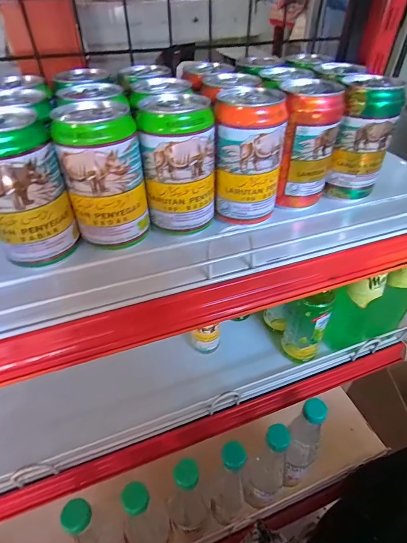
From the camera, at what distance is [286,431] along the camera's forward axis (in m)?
0.41

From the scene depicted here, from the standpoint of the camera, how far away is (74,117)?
9.46 inches

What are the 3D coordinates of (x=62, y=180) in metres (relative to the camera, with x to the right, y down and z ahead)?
(-0.114, -0.073, 0.260)

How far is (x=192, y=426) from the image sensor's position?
1.478 ft

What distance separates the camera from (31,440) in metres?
0.43

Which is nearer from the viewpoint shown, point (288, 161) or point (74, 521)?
point (288, 161)

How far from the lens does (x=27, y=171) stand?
22.7 cm

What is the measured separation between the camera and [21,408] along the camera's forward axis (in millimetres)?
447

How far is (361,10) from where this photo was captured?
421mm

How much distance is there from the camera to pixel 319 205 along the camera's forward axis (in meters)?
0.36

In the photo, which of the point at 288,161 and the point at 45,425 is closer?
the point at 288,161

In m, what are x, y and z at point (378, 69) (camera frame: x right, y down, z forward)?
(0.244, -0.284, 0.452)

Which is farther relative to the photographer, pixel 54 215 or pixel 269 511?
pixel 269 511

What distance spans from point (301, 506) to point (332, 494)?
5.9 cm

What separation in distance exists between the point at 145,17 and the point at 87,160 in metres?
0.27

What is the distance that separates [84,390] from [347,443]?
52.5cm

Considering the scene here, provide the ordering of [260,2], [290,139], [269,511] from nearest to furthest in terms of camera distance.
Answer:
[290,139] → [260,2] → [269,511]

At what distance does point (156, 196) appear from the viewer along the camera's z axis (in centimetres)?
28.7

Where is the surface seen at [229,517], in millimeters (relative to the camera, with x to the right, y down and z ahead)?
(43, 403, 530)

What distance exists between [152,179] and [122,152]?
0.04 m

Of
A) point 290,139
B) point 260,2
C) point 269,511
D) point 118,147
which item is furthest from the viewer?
point 269,511

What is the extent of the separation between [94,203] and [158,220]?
6.3cm

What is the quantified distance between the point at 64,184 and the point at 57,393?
333 mm
